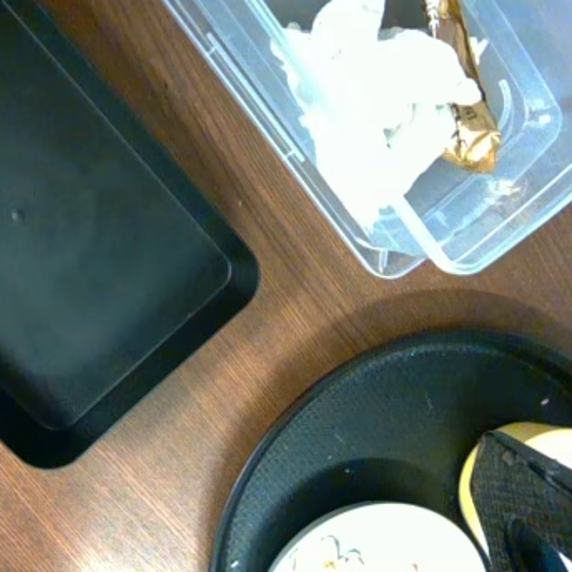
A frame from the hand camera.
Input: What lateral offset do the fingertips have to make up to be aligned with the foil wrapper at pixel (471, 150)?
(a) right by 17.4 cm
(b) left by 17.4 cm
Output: (a) right by 17.4 cm
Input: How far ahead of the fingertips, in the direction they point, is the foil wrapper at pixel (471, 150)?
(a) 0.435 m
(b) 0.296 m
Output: (b) 0.296 m
